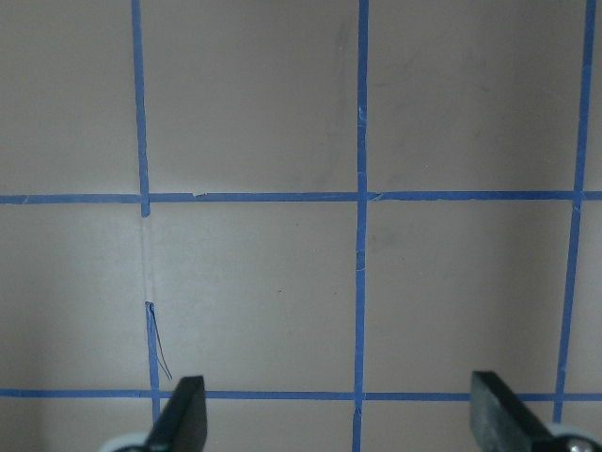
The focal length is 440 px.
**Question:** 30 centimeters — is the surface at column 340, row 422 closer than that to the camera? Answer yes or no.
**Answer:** no

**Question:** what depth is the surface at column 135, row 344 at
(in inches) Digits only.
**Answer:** 20.7

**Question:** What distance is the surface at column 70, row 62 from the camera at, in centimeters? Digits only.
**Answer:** 48.0

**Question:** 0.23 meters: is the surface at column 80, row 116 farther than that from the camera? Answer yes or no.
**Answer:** yes

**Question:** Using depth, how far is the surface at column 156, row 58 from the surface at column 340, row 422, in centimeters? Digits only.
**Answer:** 47.2

